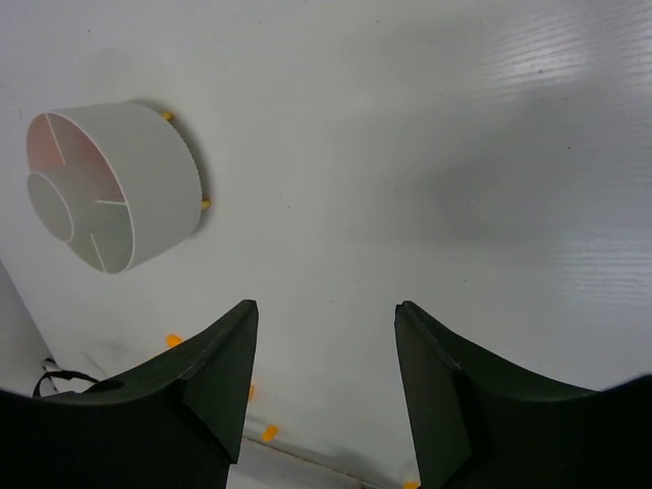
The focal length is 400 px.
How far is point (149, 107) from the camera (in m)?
0.39
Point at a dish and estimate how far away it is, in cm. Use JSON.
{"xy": [144, 173], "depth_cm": 32.0}
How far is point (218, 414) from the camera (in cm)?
9.5
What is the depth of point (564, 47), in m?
0.21
